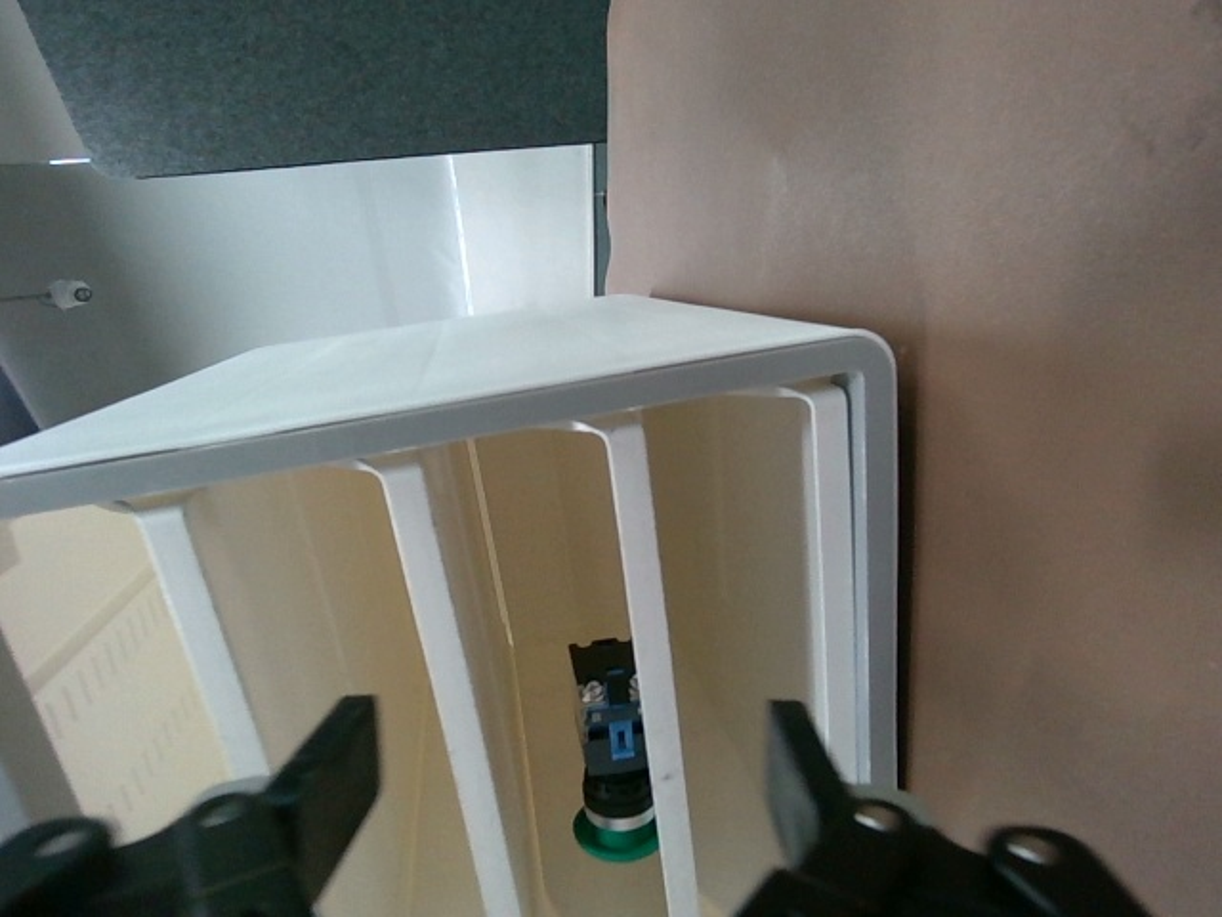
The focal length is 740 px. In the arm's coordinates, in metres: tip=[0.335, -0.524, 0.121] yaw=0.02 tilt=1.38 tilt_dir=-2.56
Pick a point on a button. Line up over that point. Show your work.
Button: pixel (619, 776)
Spot straight below the gripper: (1064, 638)
Gap right in the image ~ -0.058 m
Gap up in the image ~ -0.117 m
Image right, in the arm's axes = (cos(yaw), sin(yaw)) = (cos(0.02), sin(0.02)) = (1.000, 0.020)
Image up, in the arm's axes = (-sin(yaw), cos(yaw)) = (-0.020, 1.000)
Move = gap right * image right + gap up * image up = -0.058 * (1.000, 0.020) + (-0.117) * (-0.020, 1.000) = (-0.056, -0.118) m
Target = tip + move = (0.335, -0.524) + (-0.056, -0.118) = (0.279, -0.642) m
Length of the move = sqrt((-0.056)**2 + (-0.118)**2) = 0.131 m
Already lined up (within 0.02 m)? 0.131 >= 0.02, so no
